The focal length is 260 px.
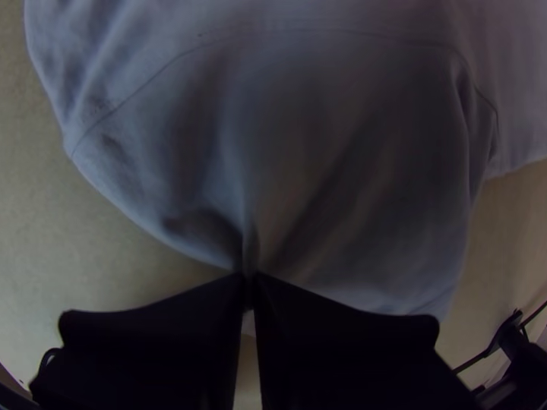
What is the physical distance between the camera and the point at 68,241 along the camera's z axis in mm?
100

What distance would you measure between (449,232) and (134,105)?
0.527ft

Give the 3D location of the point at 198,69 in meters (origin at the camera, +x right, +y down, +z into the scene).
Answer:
(-0.026, -0.050, 0.084)

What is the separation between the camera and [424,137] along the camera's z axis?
0.102 metres

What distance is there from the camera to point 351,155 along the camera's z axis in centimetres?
10.2

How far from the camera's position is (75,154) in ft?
0.286

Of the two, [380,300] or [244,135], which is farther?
[380,300]

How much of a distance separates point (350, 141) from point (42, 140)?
0.449 feet

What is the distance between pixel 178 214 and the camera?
0.101m

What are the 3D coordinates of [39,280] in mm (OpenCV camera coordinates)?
(-138, 46, 105)

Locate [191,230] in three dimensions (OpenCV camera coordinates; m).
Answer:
(-0.033, 0.010, 0.104)

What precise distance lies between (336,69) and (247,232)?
0.243ft

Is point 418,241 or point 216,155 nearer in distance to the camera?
point 216,155

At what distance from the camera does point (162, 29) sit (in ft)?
0.246

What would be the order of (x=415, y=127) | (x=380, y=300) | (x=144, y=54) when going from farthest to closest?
(x=380, y=300), (x=415, y=127), (x=144, y=54)

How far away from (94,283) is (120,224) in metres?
0.042

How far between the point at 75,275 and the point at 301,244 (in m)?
0.117

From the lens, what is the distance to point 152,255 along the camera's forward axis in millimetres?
106

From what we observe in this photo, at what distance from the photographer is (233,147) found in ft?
0.311

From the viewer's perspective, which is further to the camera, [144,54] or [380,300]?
[380,300]

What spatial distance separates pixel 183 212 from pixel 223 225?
0.056 ft

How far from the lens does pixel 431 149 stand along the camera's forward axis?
4.11 inches

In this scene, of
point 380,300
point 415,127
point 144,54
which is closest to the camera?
point 144,54
